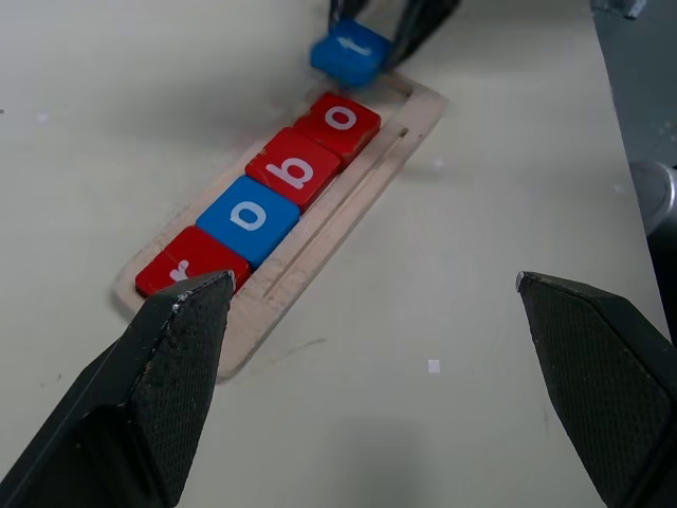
[request] Tell me which of the spot at pixel (142,228) and the spot at pixel (592,375) is more distant from the lens. Reply in plain English.
[reply] Out of the spot at pixel (142,228) and the spot at pixel (592,375), the one further from the camera is the spot at pixel (142,228).
[request] From this vantage point, how far off is the spot at pixel (174,362), in inches? Reply in plain English.
[reply] In this image, the depth of the spot at pixel (174,362) is roughly 2.8 inches.
[request] What's the range from the camera to the spot at pixel (577,402), in inches? Reply in plain English.
[reply] The depth at the spot at pixel (577,402) is 3.1 inches.
[request] Identify the one closer to the camera: the spot at pixel (545,333) or the spot at pixel (258,238). Reply in plain English.
[reply] Of the spot at pixel (545,333) and the spot at pixel (258,238), the shallower in depth is the spot at pixel (545,333).
[request] Checking: how far is the spot at pixel (174,362) from the spot at pixel (545,333), in inches? Reply in plain English.
[reply] Measured in 3D, the distance from the spot at pixel (174,362) to the spot at pixel (545,333) is 2.9 inches.
